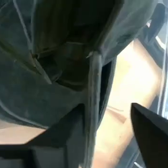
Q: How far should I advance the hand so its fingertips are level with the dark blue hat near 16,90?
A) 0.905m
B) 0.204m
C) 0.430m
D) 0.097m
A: D
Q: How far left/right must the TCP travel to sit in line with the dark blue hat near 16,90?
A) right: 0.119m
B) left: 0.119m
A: B
